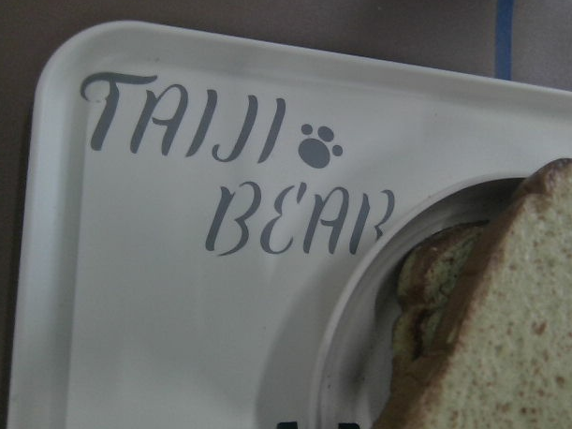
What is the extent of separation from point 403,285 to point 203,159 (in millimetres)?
96

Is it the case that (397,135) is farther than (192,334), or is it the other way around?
(397,135)

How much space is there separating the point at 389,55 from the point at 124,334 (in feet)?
0.555

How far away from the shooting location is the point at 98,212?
164mm

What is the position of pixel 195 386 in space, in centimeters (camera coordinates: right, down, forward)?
(-3.5, 6.6, 16.8)

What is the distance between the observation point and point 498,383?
0.135m

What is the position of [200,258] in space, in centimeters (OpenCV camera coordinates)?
(-3.4, 1.7, 17.3)

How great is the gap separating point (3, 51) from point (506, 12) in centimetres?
23.7

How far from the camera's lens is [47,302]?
0.506 ft

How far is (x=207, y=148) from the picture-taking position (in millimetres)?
178

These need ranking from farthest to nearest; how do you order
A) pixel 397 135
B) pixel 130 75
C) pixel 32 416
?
pixel 397 135 > pixel 130 75 > pixel 32 416

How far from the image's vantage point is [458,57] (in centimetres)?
21.8

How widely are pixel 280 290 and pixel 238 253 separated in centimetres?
2.4

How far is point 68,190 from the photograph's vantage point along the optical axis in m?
0.162

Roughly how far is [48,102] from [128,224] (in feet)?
0.169

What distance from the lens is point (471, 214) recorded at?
19.3 centimetres

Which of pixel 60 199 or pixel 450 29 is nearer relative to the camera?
pixel 60 199

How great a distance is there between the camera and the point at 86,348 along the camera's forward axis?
15.9cm

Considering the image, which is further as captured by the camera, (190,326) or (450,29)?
(450,29)

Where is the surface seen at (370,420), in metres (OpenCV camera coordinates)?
(0.034, 0.083, 0.175)

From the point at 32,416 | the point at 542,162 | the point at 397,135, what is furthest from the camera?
the point at 542,162

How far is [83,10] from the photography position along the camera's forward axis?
6.76 inches

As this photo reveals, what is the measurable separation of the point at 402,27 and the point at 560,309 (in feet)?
0.471
